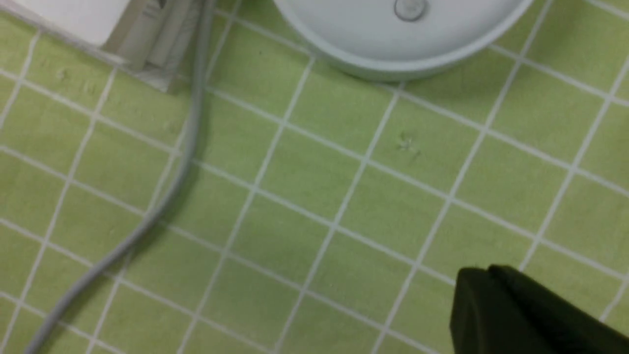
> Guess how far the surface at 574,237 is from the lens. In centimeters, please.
23.2 cm
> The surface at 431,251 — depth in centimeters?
23.6 cm
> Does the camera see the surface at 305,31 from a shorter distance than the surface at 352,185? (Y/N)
Y
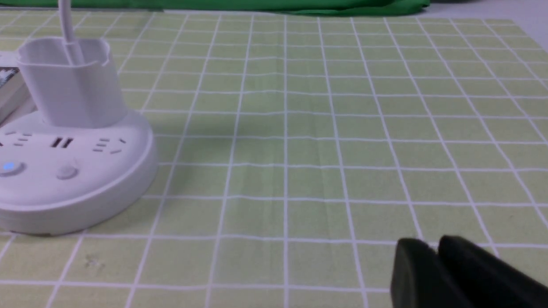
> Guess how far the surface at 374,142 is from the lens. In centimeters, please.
36.0 cm
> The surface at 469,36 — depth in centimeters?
53.3 cm
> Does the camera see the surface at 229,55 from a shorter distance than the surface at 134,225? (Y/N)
N
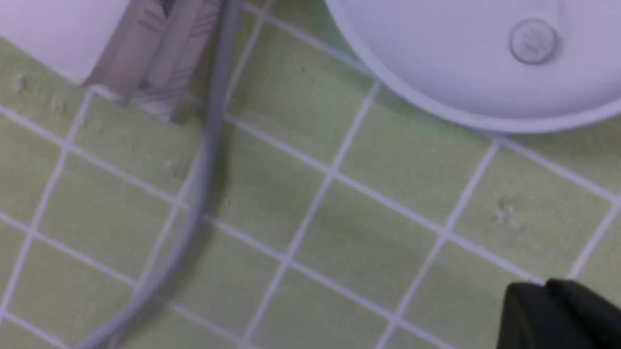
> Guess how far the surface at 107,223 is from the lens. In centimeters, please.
23.5 cm
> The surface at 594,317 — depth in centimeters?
9.3 cm
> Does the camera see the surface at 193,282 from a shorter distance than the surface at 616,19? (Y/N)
N
